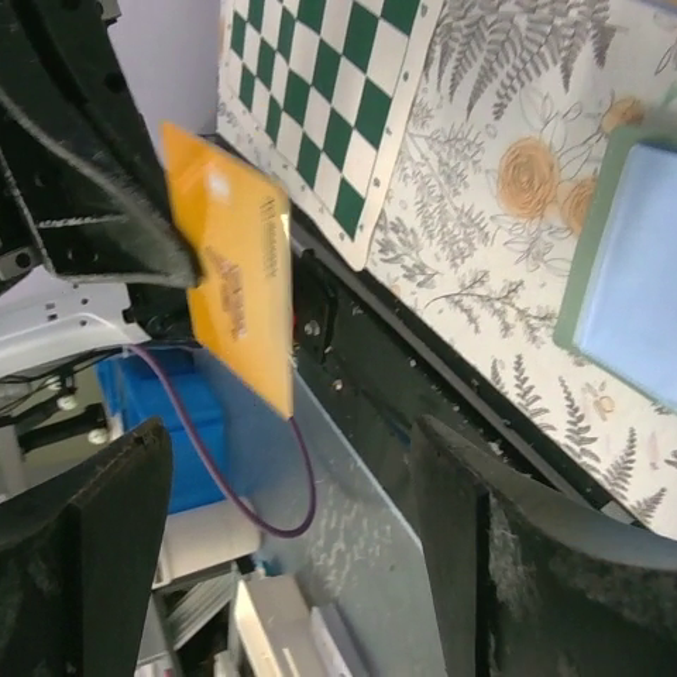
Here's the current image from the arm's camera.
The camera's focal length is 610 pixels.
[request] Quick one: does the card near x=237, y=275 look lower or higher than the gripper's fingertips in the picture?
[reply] Higher
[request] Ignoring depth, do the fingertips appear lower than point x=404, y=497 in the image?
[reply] No
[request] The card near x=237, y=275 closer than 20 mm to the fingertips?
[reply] No
